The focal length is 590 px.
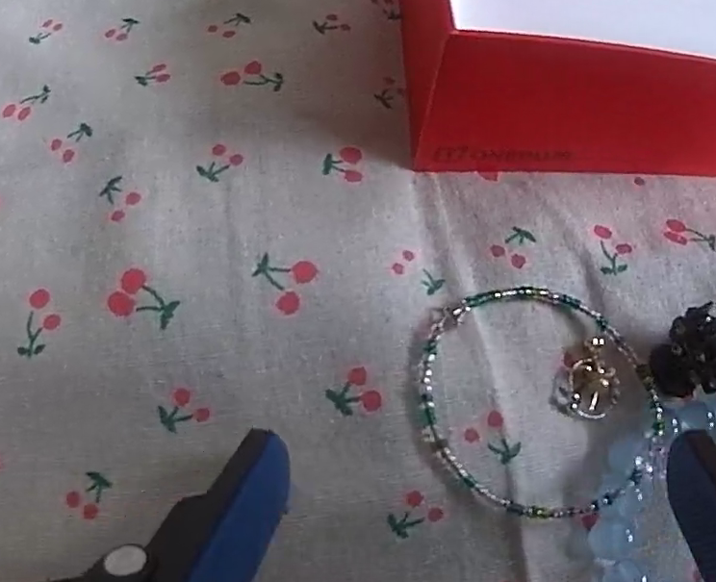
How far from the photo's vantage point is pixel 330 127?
167mm

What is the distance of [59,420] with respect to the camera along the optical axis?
0.418 feet

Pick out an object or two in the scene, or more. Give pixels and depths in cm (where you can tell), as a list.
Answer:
- green beaded ring (442, 422)
- open red box (652, 133): 15.0 cm
- cloth (17, 162): 15.6 cm

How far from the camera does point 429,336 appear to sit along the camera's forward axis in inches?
5.54

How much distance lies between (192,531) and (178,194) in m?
0.096

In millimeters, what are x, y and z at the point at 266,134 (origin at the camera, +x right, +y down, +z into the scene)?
(-27, -44, 163)

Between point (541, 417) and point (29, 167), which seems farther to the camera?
point (29, 167)

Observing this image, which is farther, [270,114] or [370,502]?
[270,114]

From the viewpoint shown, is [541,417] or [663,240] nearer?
[541,417]

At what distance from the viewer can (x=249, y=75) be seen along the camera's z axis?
172 millimetres

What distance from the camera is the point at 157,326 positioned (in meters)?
0.137

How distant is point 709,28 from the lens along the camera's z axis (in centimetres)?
15.6

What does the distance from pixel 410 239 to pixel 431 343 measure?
30 millimetres

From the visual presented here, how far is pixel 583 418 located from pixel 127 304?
11.5 centimetres

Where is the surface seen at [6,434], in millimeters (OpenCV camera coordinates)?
(-89, 34, 125)

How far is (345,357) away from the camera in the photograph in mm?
137

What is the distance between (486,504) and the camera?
12.5cm

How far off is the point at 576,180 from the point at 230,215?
0.331 ft
